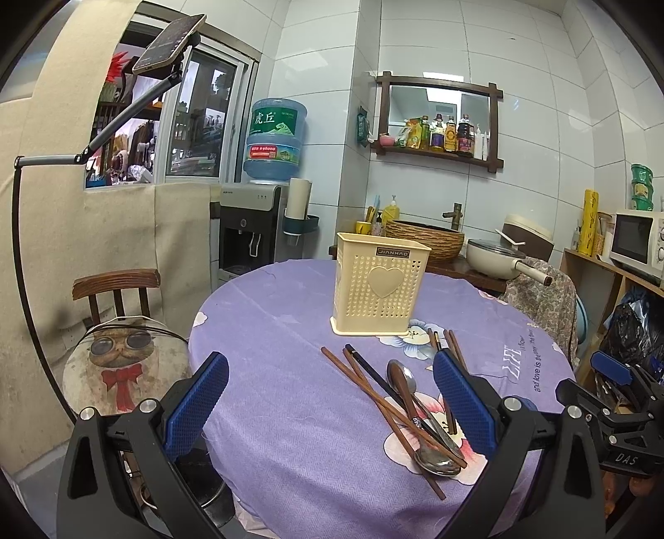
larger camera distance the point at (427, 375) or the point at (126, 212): the point at (126, 212)
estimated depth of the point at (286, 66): 105.6 centimeters
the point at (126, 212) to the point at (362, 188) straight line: 120.0 centimeters
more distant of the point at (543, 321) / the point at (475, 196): the point at (475, 196)
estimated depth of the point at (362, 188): 139.5 centimeters
